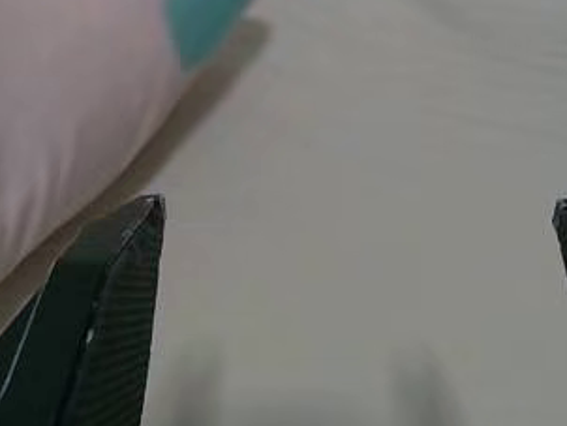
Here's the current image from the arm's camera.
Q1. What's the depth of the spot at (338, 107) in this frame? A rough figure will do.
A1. About 30 centimeters

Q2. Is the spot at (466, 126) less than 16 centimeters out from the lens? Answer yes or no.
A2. No

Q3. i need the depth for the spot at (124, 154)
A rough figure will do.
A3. About 25 centimeters

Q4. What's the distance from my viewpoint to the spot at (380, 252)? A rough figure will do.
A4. About 27 centimeters

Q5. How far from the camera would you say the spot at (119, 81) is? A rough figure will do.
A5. About 24 centimeters

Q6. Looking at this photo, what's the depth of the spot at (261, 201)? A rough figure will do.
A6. About 28 centimeters

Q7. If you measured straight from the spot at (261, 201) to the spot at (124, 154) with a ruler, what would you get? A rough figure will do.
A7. About 5 centimeters

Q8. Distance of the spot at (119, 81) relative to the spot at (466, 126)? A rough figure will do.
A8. About 14 centimeters

